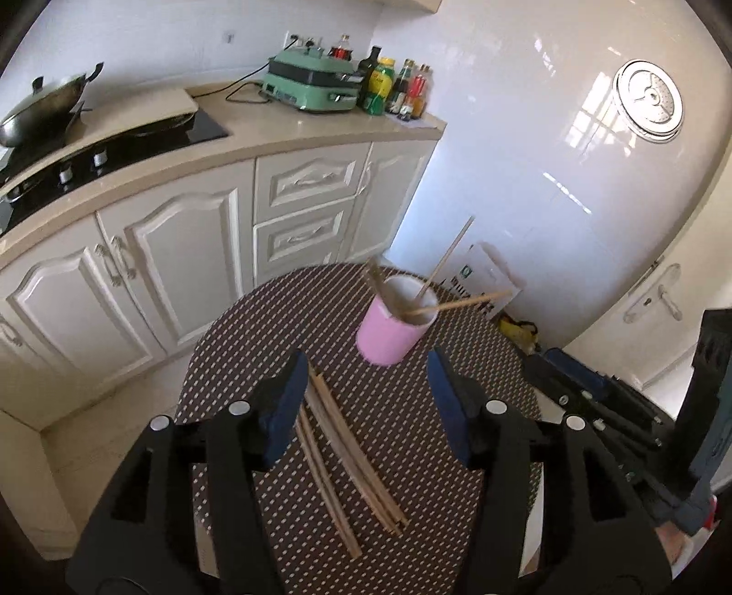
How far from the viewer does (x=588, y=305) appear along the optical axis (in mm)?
868

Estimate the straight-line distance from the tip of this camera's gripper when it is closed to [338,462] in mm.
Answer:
240

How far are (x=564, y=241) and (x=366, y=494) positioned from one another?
1.035 meters

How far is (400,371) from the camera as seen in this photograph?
39.4 centimetres

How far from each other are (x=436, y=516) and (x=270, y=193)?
0.784 metres

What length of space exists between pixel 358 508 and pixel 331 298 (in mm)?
312

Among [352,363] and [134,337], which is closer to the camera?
[352,363]

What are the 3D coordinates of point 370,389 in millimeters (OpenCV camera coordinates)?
(3, 143, 364)

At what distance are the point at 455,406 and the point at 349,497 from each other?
0.911ft

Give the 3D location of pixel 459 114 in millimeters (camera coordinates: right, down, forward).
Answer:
(370, -683, 949)

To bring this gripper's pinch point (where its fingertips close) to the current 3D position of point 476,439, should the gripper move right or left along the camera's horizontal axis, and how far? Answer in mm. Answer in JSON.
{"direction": "right", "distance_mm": 33}

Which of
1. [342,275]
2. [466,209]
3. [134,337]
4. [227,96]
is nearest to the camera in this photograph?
[342,275]

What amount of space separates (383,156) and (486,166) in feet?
1.361

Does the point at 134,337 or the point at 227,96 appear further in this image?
the point at 227,96

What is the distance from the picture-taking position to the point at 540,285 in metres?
1.005

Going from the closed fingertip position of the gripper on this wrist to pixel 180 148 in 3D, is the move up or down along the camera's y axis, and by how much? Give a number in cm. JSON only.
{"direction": "up", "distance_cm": 33.5}

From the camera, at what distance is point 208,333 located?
0.346m

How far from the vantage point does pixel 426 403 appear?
371mm

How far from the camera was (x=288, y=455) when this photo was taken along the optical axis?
0.909ft

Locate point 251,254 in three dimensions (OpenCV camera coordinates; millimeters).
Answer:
(-359, -91, 818)

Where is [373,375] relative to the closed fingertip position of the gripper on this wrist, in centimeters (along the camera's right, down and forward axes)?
(0.8, 9.3, 24.9)

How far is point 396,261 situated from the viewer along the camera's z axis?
1549 millimetres

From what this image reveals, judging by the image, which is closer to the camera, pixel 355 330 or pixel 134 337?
pixel 355 330

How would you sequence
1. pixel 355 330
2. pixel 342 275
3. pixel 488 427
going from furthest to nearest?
pixel 342 275, pixel 355 330, pixel 488 427

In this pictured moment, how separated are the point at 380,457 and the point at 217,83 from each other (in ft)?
3.975

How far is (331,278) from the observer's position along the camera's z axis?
18.68 inches

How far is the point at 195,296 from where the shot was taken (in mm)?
753
